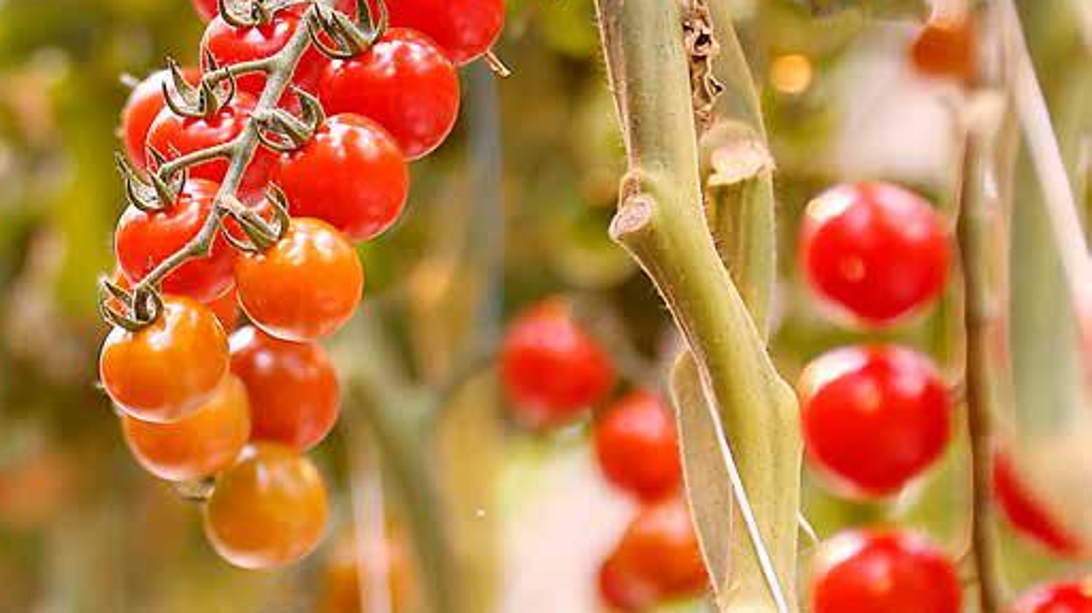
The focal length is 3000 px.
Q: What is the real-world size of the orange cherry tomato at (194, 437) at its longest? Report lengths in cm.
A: 2.6 cm
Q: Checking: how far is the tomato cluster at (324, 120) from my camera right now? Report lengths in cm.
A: 61.6 cm
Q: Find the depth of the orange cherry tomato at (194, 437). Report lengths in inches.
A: 24.9 in
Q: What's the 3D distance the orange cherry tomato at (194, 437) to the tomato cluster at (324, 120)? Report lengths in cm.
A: 7.5 cm
